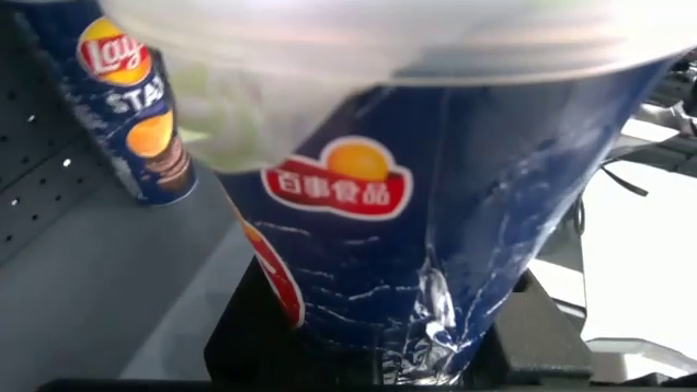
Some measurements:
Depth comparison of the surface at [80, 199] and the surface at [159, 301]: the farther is the surface at [80, 199].
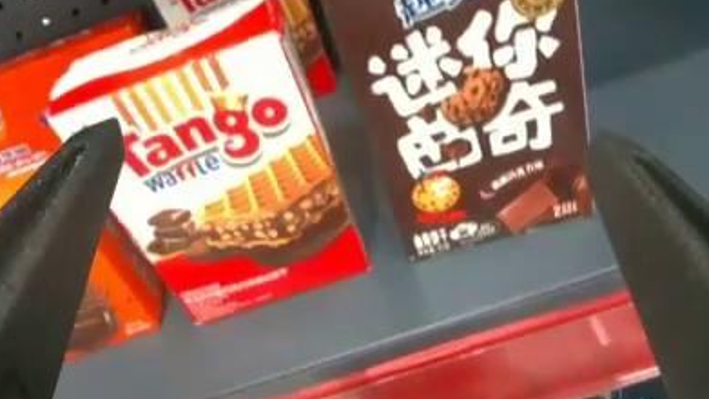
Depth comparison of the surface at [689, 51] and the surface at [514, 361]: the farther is the surface at [689, 51].
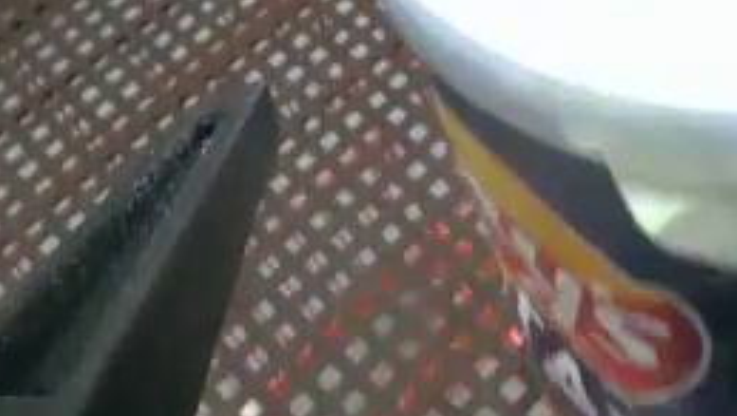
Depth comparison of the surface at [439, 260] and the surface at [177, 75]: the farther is the surface at [177, 75].
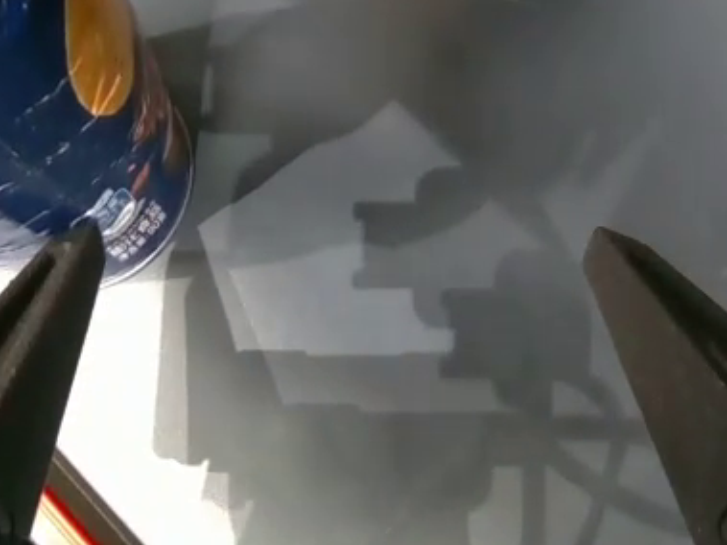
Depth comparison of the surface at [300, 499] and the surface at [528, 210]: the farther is the surface at [528, 210].
